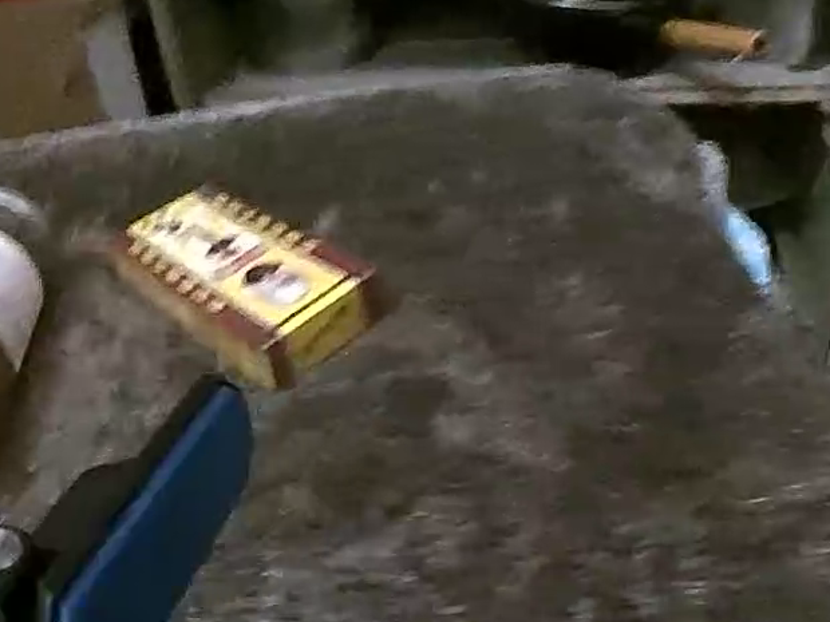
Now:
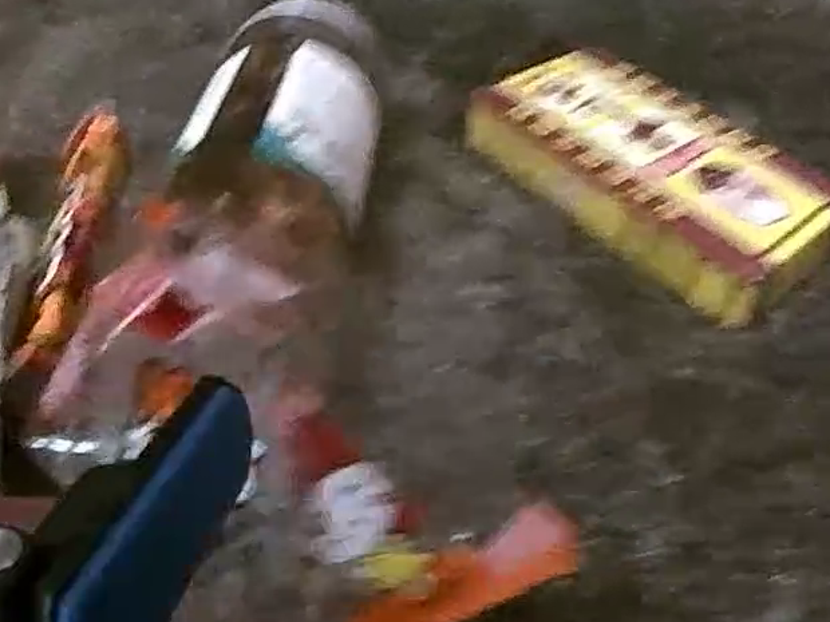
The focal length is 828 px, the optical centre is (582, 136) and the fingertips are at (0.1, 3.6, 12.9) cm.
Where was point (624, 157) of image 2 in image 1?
[197, 270]
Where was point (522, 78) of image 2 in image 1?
[146, 220]
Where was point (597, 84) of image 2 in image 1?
[198, 215]
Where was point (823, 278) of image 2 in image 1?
[363, 338]
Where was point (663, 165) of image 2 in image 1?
[224, 271]
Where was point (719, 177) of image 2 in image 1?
[264, 272]
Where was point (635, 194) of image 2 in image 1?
[197, 297]
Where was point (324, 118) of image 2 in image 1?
out of view
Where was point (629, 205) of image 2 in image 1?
[193, 306]
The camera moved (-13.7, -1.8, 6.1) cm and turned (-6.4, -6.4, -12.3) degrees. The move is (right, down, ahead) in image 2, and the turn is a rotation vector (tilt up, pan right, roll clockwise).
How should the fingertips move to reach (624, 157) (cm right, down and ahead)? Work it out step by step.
Match in image 1: (197, 270)
Lens distortion: too large to triangulate
Depth by eye ≈ 26.0 cm
Right of the camera = (x − centre x) × depth / focal length = (624 − 582) × 26.0 / 828 = 1.3 cm
Down from the camera = (y − centre y) × depth / focal length = (157 − 136) × 26.0 / 828 = 0.7 cm
Offset = (right, down, depth) − fingertips = (1.3, 0.7, 26.0) − (0.1, 3.6, 12.9) = (1.2, -2.9, 13.1) cm
Would the fingertips close on that exact spot? no
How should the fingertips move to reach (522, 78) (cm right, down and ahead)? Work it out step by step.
Match in image 1: (146, 220)
Lens distortion: too large to triangulate
Depth by eye ≈ 29.4 cm
Right of the camera = (x − centre x) × depth / focal length = (522 − 582) × 29.4 / 828 = -2.1 cm
Down from the camera = (y − centre y) × depth / focal length = (78 − 136) × 29.4 / 828 = -2.1 cm
Offset = (right, down, depth) − fingertips = (-2.1, -2.1, 29.4) − (0.1, 3.6, 12.9) = (-2.2, -5.7, 16.5) cm
Would the fingertips close on that exact spot? no
